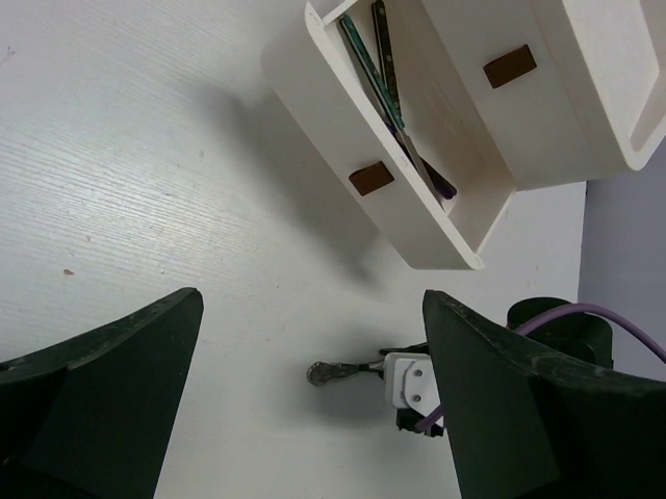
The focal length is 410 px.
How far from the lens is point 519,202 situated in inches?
27.71

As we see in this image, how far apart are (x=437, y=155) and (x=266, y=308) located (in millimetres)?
245

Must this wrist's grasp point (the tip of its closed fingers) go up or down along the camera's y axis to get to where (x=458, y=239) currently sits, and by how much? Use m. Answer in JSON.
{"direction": "up", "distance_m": 0.029}

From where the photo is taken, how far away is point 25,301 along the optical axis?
0.986 ft

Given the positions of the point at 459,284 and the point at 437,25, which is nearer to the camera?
the point at 437,25

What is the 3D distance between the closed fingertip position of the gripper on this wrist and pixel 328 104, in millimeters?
218

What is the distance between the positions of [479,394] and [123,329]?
0.089 m

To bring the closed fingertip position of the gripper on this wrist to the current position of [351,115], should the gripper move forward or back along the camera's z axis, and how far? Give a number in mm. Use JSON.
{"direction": "forward", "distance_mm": 166}

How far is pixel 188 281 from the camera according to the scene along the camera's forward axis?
0.371 metres

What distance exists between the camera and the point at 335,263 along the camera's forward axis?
1.534 feet

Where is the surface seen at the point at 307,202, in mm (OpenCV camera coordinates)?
(-19, -56, 449)

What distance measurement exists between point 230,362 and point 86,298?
13.7 centimetres

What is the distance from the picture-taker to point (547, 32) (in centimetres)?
30.3

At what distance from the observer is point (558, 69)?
316 millimetres

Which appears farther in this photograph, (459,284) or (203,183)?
(459,284)

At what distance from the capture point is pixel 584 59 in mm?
302

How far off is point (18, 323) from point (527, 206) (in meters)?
0.730

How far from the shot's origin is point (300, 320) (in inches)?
17.18

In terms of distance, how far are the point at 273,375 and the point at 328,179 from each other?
22.3cm

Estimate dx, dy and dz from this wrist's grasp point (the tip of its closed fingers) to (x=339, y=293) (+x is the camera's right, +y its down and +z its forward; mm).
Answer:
(22, 29, 319)

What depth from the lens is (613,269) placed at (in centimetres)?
84.0

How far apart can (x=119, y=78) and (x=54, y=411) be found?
1.150 ft

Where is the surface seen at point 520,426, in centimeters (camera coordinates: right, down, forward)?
(3.7, 3.3, 7.6)

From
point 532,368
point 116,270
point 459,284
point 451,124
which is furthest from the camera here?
point 459,284

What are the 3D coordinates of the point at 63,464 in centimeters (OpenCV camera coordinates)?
(-4.8, 3.9, 7.5)

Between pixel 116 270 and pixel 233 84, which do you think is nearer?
pixel 116 270

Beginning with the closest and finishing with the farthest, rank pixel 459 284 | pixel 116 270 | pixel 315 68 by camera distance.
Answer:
pixel 315 68 < pixel 116 270 < pixel 459 284
